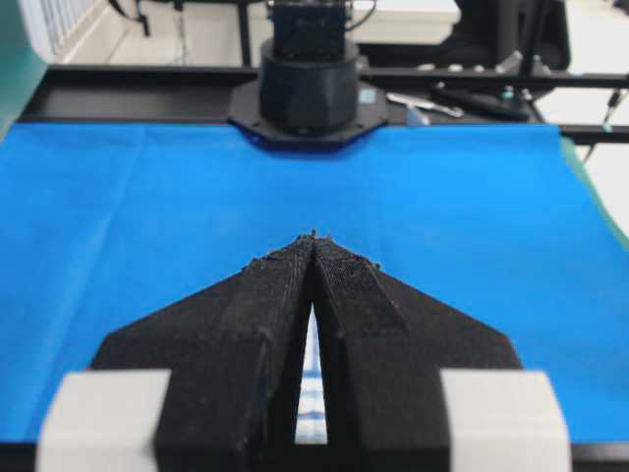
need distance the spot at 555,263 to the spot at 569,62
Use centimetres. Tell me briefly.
Just about 142.1cm.
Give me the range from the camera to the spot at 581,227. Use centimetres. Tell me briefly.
About 63.6cm.
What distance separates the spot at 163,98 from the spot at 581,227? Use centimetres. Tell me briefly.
Around 59.1cm, point to point.
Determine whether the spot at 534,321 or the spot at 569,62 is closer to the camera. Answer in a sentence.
The spot at 534,321 is the nearer one.
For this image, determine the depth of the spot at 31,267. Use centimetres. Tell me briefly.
Estimated at 57.0cm.
